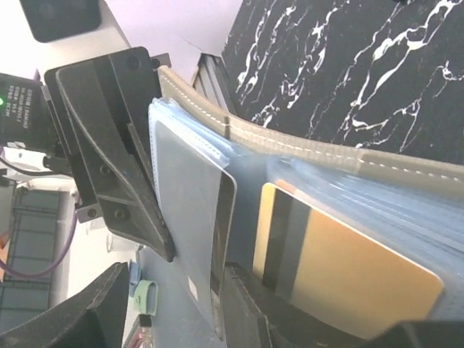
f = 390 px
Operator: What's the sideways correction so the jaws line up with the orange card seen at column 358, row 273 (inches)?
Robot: 2.2 in to the right
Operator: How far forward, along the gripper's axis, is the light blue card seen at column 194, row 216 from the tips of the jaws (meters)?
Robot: ~0.018 m
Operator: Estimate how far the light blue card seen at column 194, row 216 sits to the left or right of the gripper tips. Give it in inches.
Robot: 0.6 in to the right
